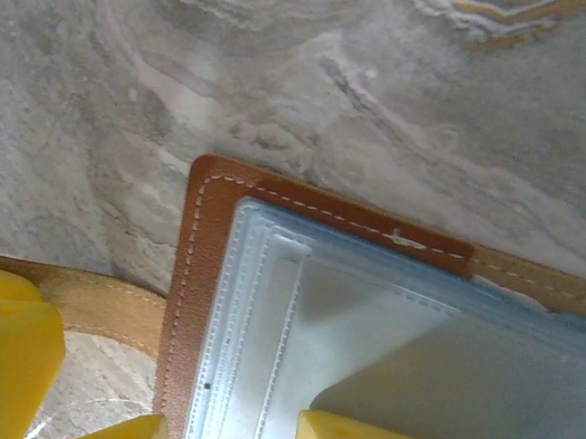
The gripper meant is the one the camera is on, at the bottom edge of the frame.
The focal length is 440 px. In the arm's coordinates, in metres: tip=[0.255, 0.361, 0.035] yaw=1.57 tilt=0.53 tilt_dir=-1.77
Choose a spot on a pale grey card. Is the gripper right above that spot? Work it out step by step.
Pale grey card: pixel (463, 380)
Where the gripper would land: (256, 407)
Gap right in the image ≈ 0.041 m
Gap up in the image ≈ 0.018 m
Image right, in the arm's axes = (cos(yaw), sin(yaw)) = (cos(1.57), sin(1.57)) = (0.001, 1.000)
Image up, in the arm's axes = (-sin(yaw), cos(yaw)) = (-1.000, 0.001)
Move = gap right * image right + gap up * image up = 0.041 * (0.001, 1.000) + 0.018 * (-1.000, 0.001) = (-0.018, 0.041) m
Target = tip + move = (0.255, 0.361) + (-0.018, 0.041) = (0.237, 0.402) m
Distance to move = sqrt((-0.018)^2 + 0.041^2) = 0.045 m
Lined up (within 0.02 m)? 0.045 >= 0.02, so no
